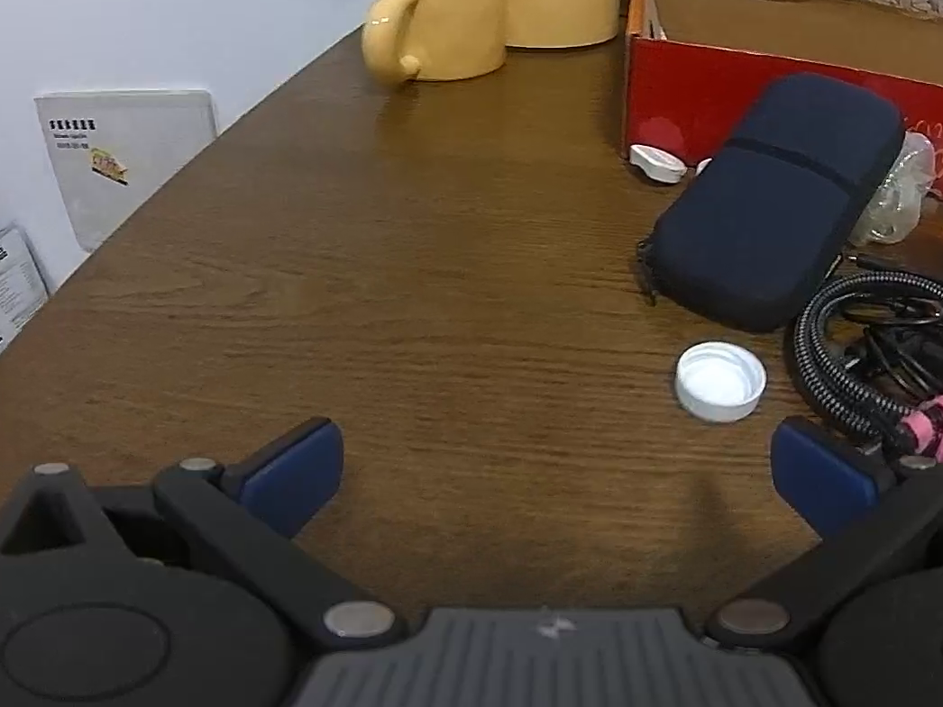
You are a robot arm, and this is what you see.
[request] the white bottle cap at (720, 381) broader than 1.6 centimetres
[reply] yep
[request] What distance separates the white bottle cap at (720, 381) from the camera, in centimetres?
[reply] Close to 21.7 centimetres.
